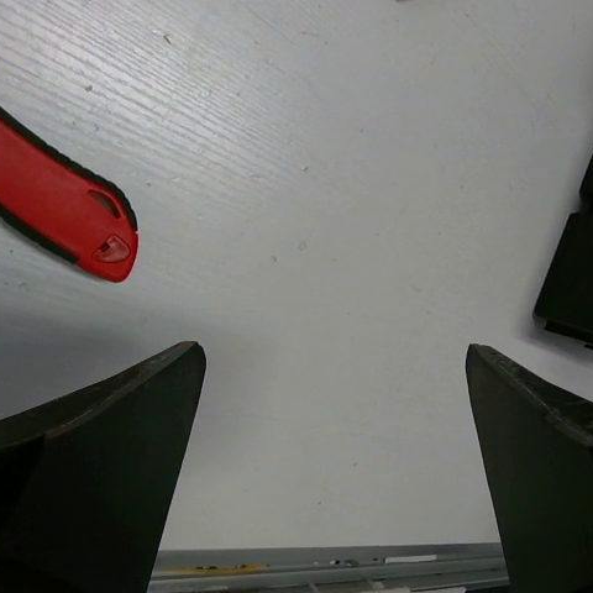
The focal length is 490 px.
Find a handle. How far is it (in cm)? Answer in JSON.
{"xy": [64, 206], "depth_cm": 20.2}
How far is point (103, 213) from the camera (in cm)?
21.0
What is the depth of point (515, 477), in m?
0.107
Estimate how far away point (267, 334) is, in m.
0.296
